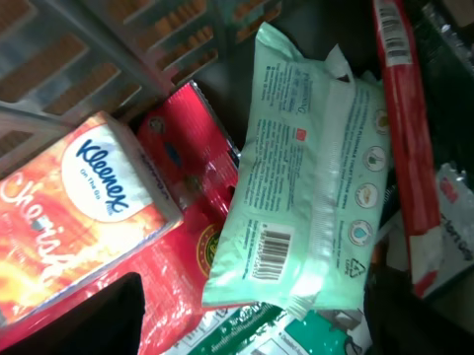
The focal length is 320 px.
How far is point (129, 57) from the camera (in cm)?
10.5
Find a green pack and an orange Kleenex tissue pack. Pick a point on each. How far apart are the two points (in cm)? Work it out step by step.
Green pack: at (294, 249), depth ≈ 14.5 cm
Orange Kleenex tissue pack: at (82, 207), depth ≈ 11.8 cm
Gap across the image ≈ 8.5 cm
Depth gap = 14.5 - 11.8 = 2.7 cm
Distance = √(gap across the image² + depth gap²) = √(8.5² + 2.7²) = 8.9 cm
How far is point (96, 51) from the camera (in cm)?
9.0
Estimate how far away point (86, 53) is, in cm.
8.8
